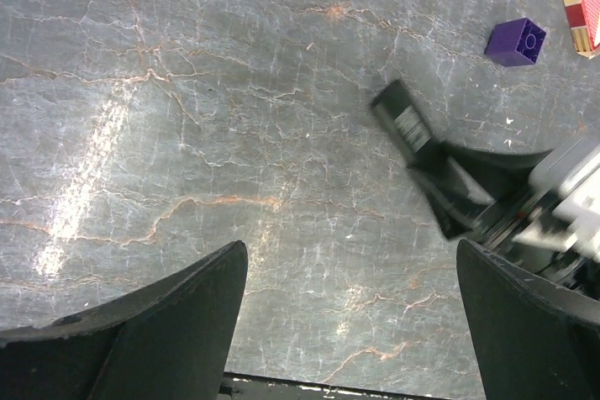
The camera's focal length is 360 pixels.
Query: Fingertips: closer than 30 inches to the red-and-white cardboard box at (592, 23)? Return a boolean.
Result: True
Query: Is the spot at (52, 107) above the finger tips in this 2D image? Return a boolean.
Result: True
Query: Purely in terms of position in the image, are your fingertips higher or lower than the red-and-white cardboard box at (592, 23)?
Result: Lower
